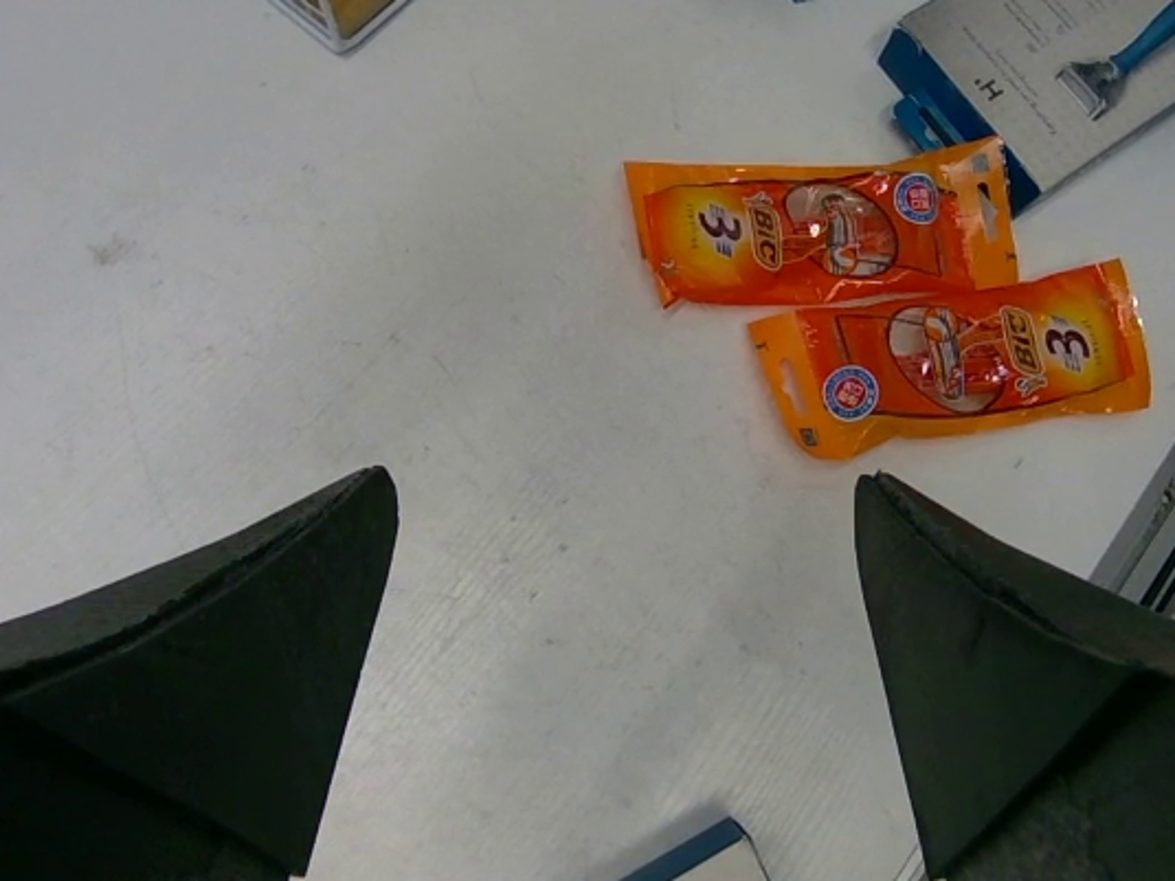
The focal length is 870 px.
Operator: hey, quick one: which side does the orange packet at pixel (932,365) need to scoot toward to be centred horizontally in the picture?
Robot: left
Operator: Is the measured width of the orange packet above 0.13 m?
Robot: no
